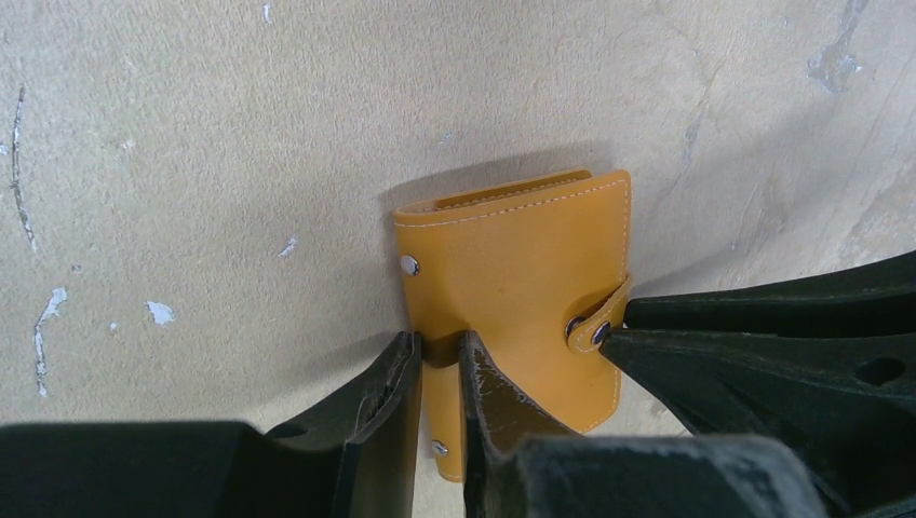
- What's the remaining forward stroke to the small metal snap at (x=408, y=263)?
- 1.2 cm
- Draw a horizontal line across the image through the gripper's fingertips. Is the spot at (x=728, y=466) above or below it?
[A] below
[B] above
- A
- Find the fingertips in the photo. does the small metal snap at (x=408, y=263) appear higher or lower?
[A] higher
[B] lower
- A
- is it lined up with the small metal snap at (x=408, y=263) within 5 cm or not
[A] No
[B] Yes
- B
